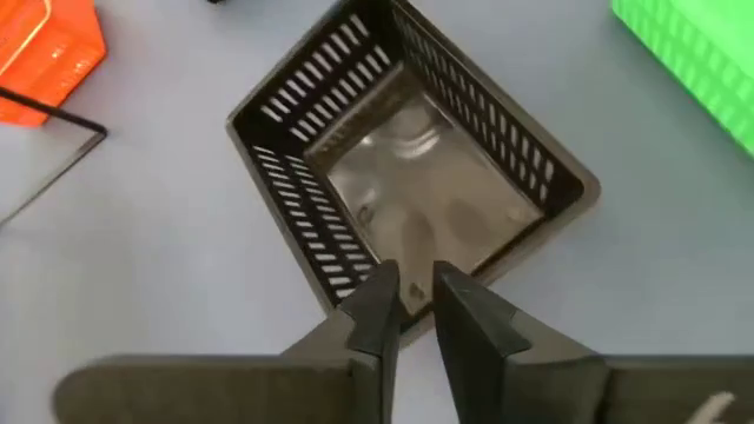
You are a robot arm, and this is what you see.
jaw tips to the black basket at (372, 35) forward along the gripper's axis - 134 millimeters.
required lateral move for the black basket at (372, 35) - Left.
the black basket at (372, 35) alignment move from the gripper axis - 15 millimeters left, then 77 millimeters up.
